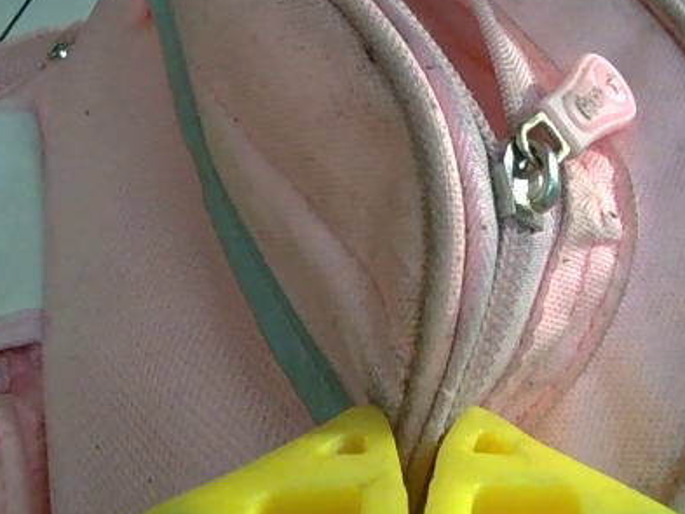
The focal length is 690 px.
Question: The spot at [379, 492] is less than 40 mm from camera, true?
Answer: No

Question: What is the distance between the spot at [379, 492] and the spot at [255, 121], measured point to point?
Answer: 70 mm

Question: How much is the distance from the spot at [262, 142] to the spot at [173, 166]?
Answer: 59 mm

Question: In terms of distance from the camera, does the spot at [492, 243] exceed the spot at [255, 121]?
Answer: No

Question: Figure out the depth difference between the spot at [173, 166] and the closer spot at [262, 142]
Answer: 52 mm

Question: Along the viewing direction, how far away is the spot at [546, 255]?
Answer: 101 mm

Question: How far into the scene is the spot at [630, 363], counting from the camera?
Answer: 102 mm

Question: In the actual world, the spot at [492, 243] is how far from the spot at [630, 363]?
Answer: 31 mm

